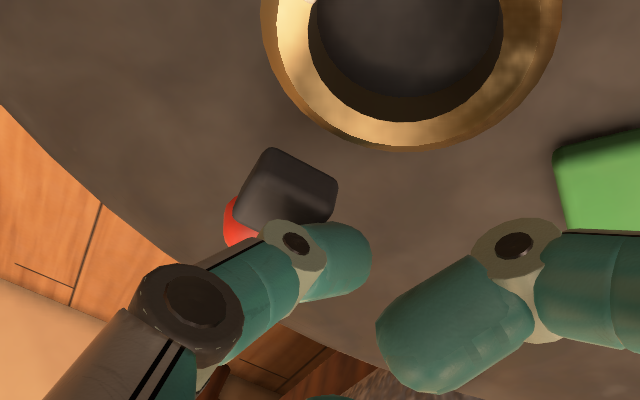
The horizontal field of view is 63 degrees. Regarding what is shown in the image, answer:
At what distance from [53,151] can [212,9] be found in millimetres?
94

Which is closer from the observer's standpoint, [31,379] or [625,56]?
[625,56]

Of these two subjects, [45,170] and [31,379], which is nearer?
[45,170]

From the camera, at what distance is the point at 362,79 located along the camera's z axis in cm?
11.5

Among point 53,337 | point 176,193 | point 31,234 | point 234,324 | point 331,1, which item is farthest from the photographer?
point 53,337

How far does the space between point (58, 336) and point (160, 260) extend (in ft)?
1.099

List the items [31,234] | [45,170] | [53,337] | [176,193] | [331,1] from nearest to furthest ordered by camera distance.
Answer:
[331,1] < [176,193] < [45,170] < [31,234] < [53,337]

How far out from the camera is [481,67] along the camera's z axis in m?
0.105

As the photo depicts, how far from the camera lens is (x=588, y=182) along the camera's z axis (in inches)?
6.08

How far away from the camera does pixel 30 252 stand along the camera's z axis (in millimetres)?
1053

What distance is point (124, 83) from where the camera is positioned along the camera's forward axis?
172mm

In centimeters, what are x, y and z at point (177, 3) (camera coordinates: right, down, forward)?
(-4.1, -5.7, 15.0)

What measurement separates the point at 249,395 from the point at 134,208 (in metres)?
1.130

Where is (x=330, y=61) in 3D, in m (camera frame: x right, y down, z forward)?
(0.002, -0.030, 0.112)

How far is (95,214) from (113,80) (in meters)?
0.838

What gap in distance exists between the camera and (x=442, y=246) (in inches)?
7.80

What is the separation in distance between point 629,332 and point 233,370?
4.114 feet

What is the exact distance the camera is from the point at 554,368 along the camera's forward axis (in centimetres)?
23.9

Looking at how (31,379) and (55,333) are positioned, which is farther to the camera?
(55,333)

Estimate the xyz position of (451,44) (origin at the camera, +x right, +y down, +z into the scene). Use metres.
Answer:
(0.027, -0.032, 0.106)

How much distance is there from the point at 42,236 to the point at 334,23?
105.7 centimetres

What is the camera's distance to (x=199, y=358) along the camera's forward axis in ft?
0.254

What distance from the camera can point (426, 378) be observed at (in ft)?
0.285
